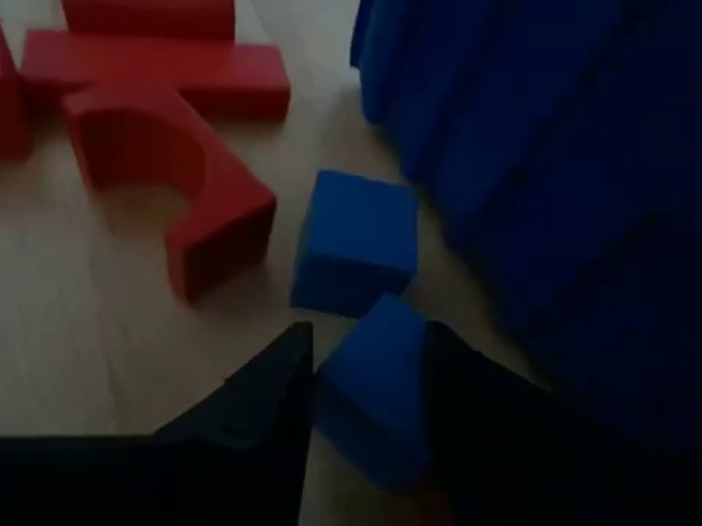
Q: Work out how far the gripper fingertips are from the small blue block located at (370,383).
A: That's about 0.009 meters.
